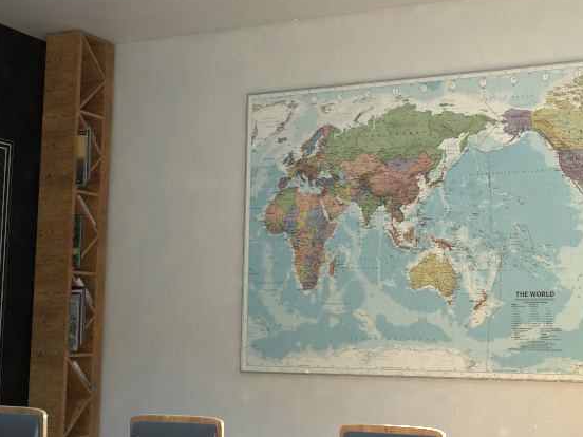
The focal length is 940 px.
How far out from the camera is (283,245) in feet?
22.3

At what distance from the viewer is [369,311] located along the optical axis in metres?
6.42

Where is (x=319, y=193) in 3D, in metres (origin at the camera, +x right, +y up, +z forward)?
(0.20, 0.18, 6.70)

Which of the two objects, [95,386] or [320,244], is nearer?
[320,244]

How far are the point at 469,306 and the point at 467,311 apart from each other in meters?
0.04

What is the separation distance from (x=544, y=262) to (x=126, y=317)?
3.30 meters

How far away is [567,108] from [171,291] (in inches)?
128

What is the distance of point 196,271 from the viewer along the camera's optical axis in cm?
714

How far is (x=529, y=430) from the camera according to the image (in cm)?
583

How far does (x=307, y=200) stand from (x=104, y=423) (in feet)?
7.88

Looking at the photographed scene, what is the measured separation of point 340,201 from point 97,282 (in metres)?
2.10

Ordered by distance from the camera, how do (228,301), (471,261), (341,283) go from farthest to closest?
(228,301) → (341,283) → (471,261)

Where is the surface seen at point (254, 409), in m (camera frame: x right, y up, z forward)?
(-0.26, -1.37, 6.78)

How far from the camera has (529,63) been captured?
6.09m

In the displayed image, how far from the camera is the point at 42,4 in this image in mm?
6841

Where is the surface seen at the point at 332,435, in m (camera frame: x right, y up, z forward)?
(0.28, -1.50, 6.47)

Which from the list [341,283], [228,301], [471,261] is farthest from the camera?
[228,301]

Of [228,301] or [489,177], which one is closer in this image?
[489,177]

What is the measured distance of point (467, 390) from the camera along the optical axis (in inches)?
238

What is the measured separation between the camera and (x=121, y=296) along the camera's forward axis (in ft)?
24.4

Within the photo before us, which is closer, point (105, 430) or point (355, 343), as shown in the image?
point (355, 343)

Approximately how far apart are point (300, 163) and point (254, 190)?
42cm

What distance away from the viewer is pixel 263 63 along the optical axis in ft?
23.2
